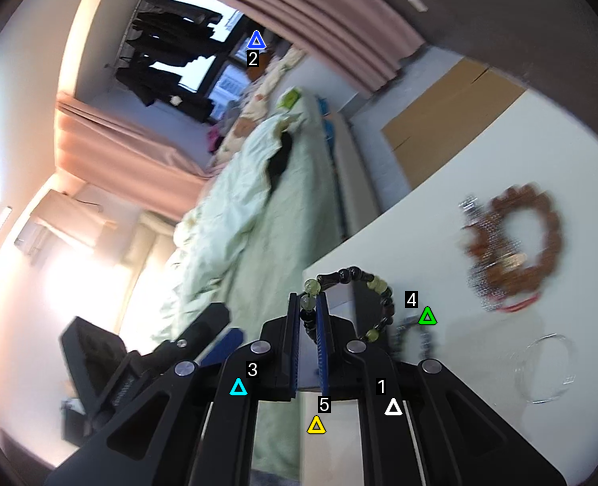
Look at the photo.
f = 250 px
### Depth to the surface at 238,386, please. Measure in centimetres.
About 6.1 centimetres

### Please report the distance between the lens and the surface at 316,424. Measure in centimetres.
About 24.6 centimetres

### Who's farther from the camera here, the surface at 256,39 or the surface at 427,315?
The surface at 256,39

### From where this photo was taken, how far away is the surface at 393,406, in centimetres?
About 5.1 centimetres

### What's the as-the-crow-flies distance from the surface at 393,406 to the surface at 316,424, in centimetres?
About 26.8 centimetres

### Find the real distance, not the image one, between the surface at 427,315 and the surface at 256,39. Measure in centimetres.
About 210.2 centimetres

